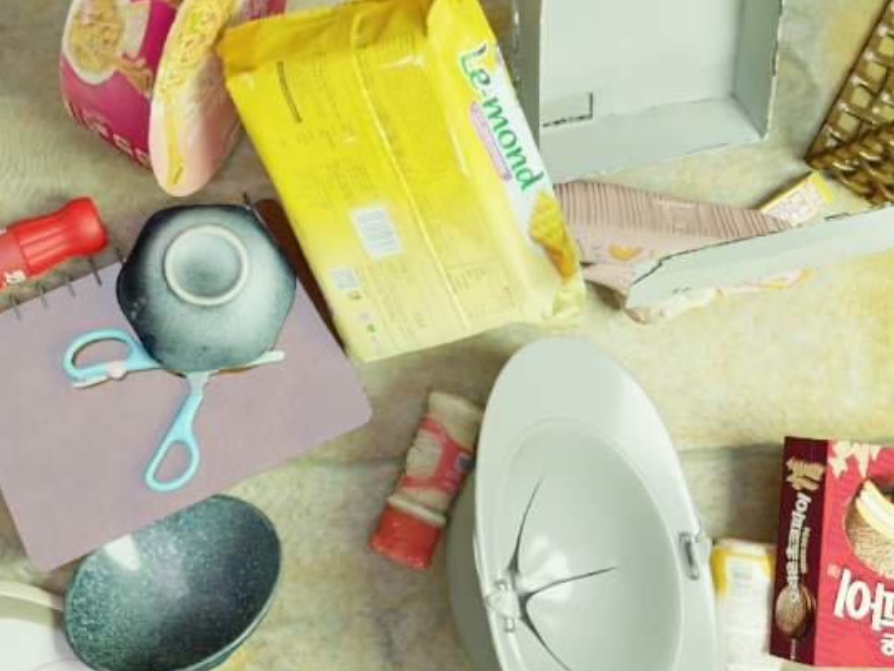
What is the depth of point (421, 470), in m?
0.942
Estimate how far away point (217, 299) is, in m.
0.899
